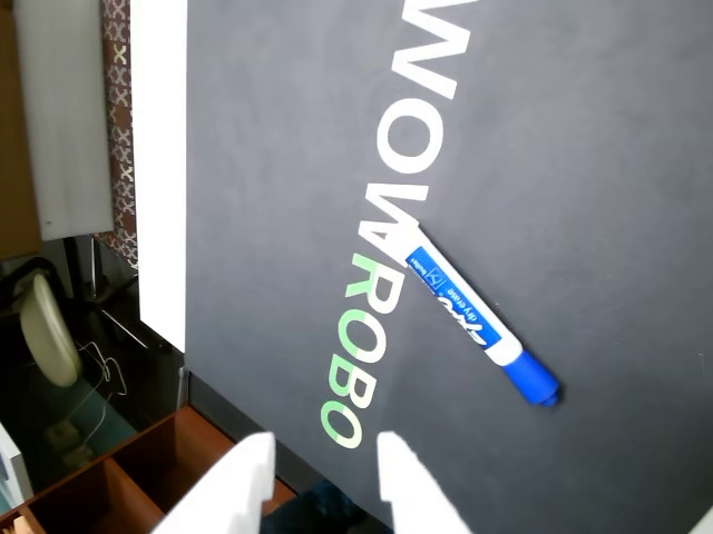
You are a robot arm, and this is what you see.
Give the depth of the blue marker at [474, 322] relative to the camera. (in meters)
0.20 m
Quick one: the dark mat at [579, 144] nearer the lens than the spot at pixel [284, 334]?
Yes
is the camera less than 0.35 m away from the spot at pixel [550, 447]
Yes
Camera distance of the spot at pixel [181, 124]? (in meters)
0.33 m
